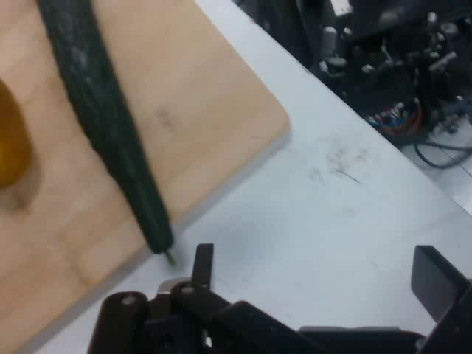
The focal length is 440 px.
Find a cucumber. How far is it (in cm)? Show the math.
Pixel: (103, 118)
Opposite edges: (87, 138), (133, 121)
Span in the image = sqrt((133 - 87)^2 + (138 - 121)^2) = 49 px
Real span ≈ 3.3 cm
Distance = focal length * real span / span in the image = 440 * 3.3 / 49 = 29.6 cm
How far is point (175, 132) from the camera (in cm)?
32.0
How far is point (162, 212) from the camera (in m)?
0.305
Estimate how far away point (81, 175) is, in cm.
32.7
